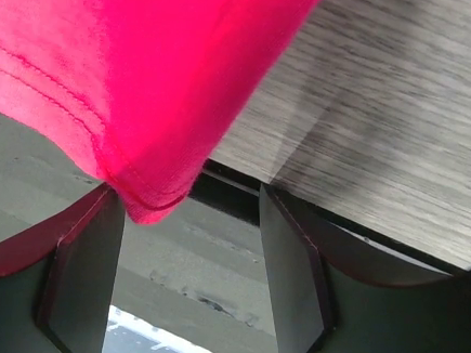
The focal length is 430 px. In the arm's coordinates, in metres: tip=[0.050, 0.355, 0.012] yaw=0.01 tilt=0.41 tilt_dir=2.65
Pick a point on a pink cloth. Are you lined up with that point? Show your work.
Pink cloth: at (115, 14)
Spot straight below the gripper: (189, 192)
Error right in the picture: about -0.015 m
Error up in the picture: about 0.066 m
Picture right, in the arm's axes = (cos(yaw), sin(yaw)) = (cos(0.01), sin(0.01)) = (1.000, 0.010)
Picture up, in the arm's axes = (-sin(yaw), cos(yaw)) = (-0.010, 1.000)
Move = error right * picture right + error up * picture up = -0.015 * (1.000, 0.010) + 0.066 * (-0.010, 1.000) = (-0.016, 0.066) m
Target = tip + move = (0.050, 0.355) + (-0.016, 0.066) = (0.034, 0.421) m
Length of the move = sqrt((-0.016)^2 + 0.066^2) = 0.068 m
Lined up (within 0.02 m)? 0.068 >= 0.02, so no
